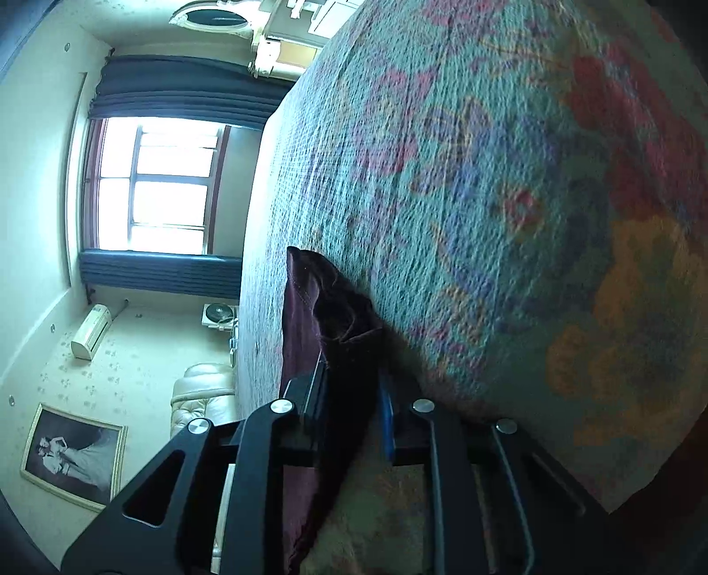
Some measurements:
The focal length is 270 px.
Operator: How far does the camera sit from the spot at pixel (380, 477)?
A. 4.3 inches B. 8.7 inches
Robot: A
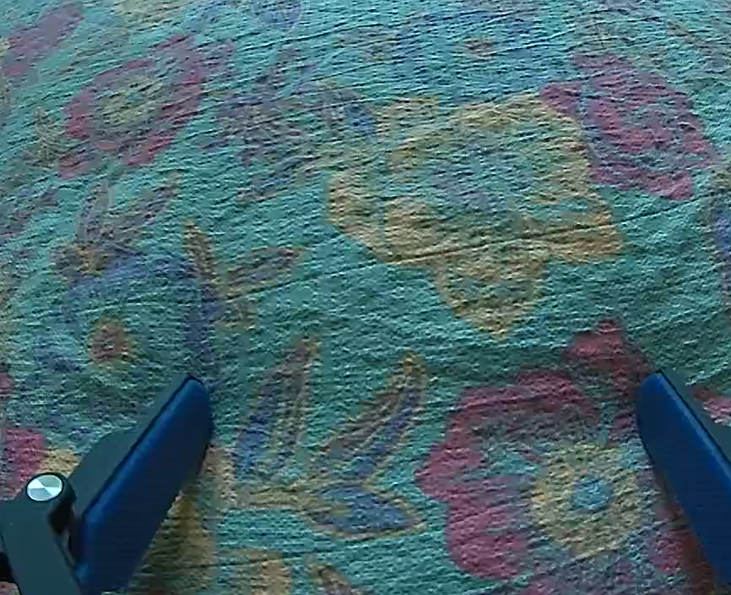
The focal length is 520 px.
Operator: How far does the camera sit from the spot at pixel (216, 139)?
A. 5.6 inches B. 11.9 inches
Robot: A
